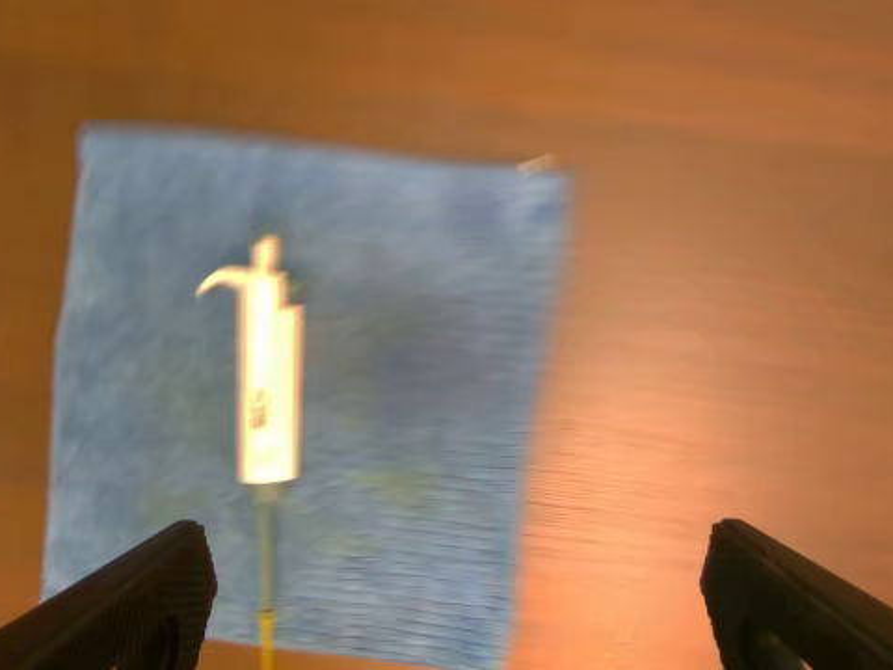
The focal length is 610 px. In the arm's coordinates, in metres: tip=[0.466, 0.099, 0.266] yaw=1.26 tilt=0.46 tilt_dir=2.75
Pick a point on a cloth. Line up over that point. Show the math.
Cloth: at (421, 239)
Going straight down, the gripper lands at: (455, 393)
Gap right in the picture ≈ -0.021 m
Gap up in the picture ≈ 0.091 m
Picture right, in the arm's axes = (cos(yaw), sin(yaw)) = (cos(1.26), sin(1.26)) = (0.306, 0.952)
Picture up, in the arm's axes = (-sin(yaw), cos(yaw)) = (-0.952, 0.306)
Move = gap right * picture right + gap up * picture up = -0.021 * (0.306, 0.952) + 0.091 * (-0.952, 0.306) = (-0.093, 0.008) m
Goal = tip + move = (0.466, 0.099) + (-0.093, 0.008) = (0.373, 0.107) m
Length of the move = sqrt((-0.093)^2 + 0.008^2) = 0.093 m
Lined up to begin with (within 0.02 m)? 0.093 >= 0.02, so no
